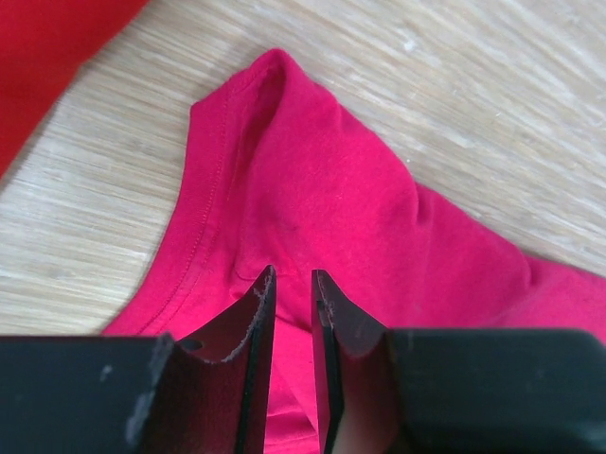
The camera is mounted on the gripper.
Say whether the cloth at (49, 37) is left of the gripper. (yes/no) yes
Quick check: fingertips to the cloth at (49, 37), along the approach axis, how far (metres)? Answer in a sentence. Along the gripper's pointing direction, the cloth at (49, 37) lies ahead of the fingertips by 0.04 metres.
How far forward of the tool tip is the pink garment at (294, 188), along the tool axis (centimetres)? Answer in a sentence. Depth-wise, along the approach, the pink garment at (294, 188) lies in front of the fingers by 4 centimetres.
